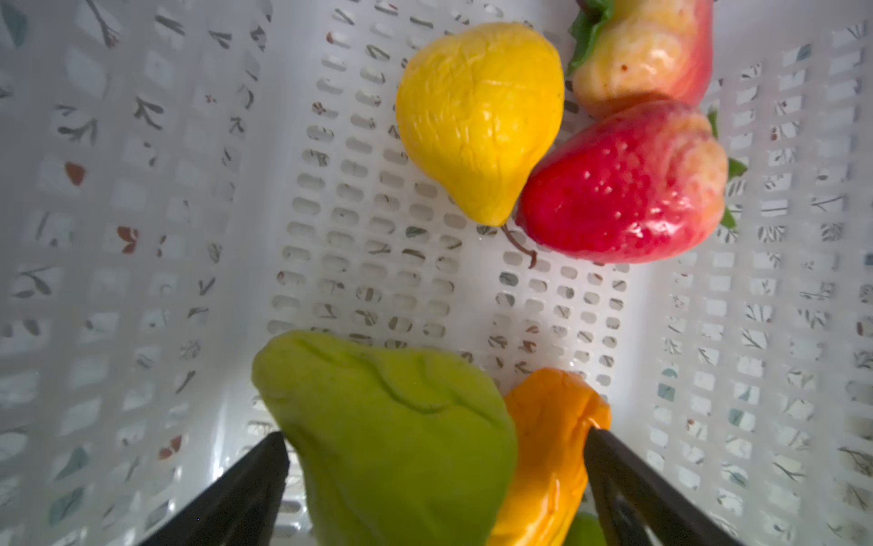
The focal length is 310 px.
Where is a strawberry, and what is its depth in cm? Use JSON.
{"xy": [623, 198], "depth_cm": 11.3}
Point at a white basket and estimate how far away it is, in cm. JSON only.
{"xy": [186, 237], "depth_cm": 9.7}
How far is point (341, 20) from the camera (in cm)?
13.0
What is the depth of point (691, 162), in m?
0.106
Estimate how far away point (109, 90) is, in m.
0.068
